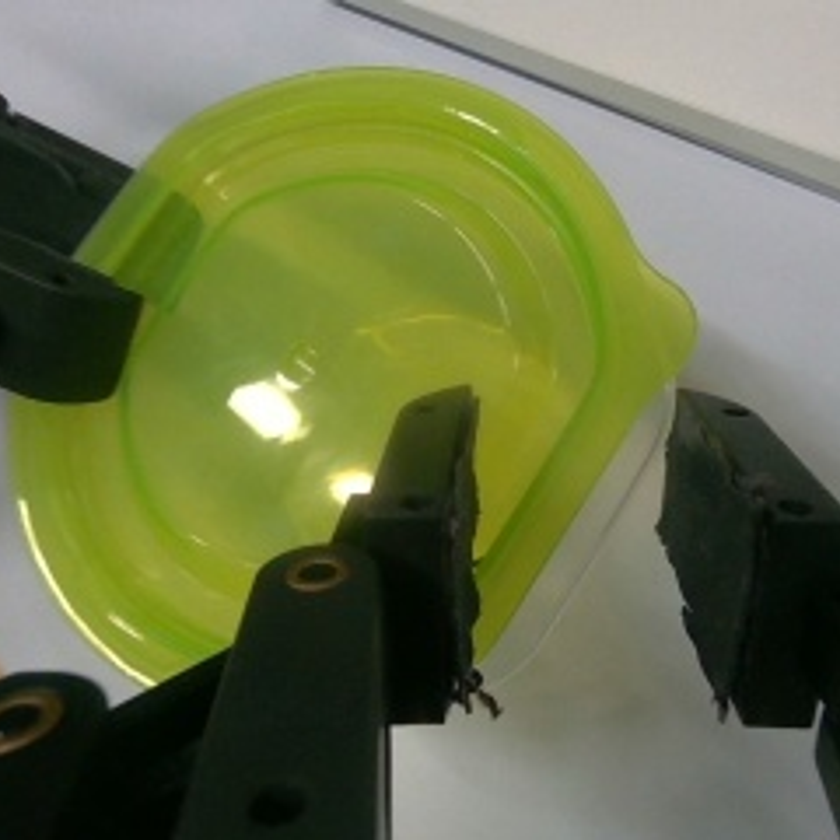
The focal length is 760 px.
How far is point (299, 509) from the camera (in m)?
0.12
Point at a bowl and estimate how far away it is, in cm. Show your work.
Location: (334, 316)
Edges: (82, 246), (589, 550)
Apparent span = √((589 - 82)² + (550 - 246)²) = 591 px
Actual span ≈ 11.1 cm
Depth = focal length × actual span / apparent span = 760 × 11.1 / 591 = 14.3 cm
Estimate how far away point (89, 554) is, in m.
0.12
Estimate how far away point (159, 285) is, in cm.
13.0
